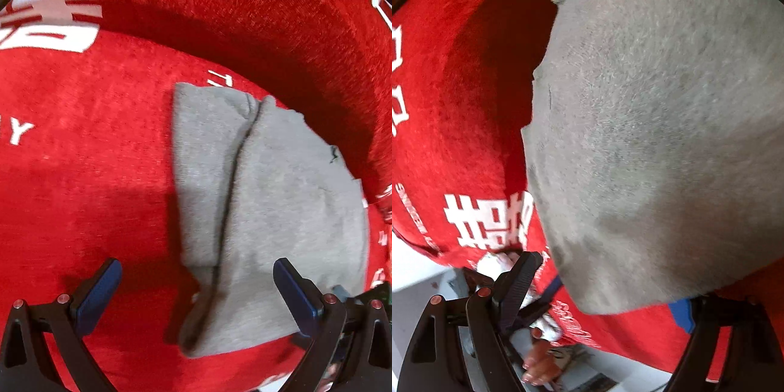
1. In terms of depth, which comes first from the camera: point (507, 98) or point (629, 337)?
point (629, 337)
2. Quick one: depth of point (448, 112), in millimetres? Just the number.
205
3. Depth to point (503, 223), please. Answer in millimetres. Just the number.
557
